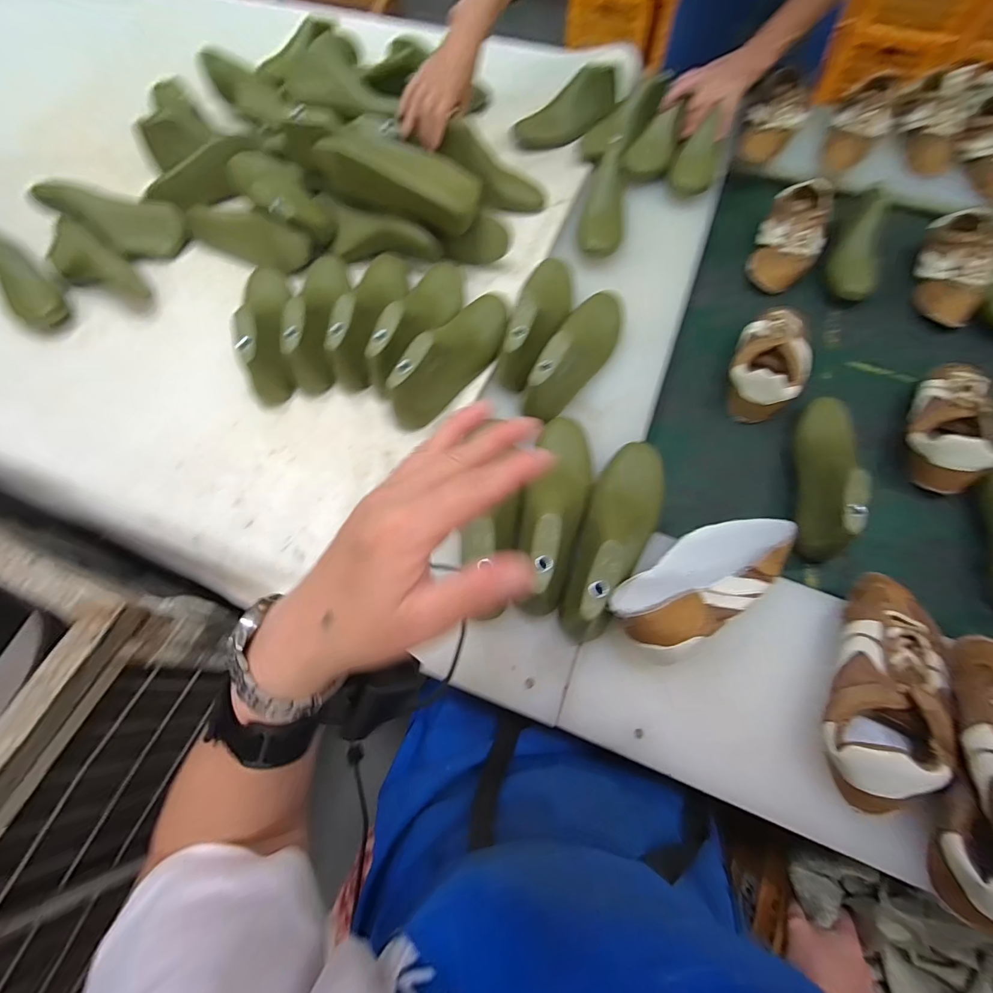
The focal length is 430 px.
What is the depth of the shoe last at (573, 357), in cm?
58.9
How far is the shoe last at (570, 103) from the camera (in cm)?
83.9
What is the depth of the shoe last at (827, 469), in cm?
56.4
